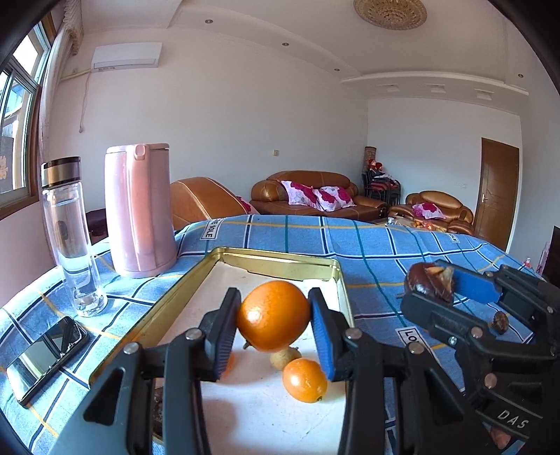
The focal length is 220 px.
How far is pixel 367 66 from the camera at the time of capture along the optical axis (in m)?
2.453

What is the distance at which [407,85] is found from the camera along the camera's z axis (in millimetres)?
2569

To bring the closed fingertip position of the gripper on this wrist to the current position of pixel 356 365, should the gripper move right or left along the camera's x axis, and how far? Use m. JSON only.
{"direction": "right", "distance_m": 0.028}

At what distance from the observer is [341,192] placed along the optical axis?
2.995 meters

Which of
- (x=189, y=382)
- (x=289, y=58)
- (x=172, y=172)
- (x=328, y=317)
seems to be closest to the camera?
(x=189, y=382)

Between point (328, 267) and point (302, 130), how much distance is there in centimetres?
318.9

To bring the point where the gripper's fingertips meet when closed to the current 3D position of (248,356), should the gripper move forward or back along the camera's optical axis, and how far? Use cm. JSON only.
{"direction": "forward", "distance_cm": 6.0}

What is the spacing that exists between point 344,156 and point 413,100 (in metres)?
2.093

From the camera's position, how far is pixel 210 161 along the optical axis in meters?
2.336

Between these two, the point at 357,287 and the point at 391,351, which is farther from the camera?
the point at 357,287

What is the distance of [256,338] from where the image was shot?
93 millimetres

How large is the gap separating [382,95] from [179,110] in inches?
158.06

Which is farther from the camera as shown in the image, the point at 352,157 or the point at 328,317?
the point at 352,157

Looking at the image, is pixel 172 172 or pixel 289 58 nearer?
pixel 172 172

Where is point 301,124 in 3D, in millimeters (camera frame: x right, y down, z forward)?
(433, -1769, 2939)

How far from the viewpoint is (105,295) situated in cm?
24.4

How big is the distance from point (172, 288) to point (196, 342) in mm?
170

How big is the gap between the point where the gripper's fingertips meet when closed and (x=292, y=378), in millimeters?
75

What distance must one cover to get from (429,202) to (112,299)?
4.002m

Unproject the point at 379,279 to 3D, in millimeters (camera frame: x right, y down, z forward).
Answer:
(188, 71, 341)

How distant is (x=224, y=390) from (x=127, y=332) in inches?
3.86

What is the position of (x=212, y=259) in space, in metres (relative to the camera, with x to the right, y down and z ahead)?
(-0.095, 0.032, 0.326)

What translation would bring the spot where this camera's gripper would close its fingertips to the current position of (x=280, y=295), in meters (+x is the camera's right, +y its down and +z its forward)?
(0.003, -0.008, -0.030)

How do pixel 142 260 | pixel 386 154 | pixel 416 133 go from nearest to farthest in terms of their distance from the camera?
1. pixel 142 260
2. pixel 416 133
3. pixel 386 154

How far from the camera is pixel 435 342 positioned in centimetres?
19.0

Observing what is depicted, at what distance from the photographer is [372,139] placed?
393.7cm

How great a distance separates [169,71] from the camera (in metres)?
1.617
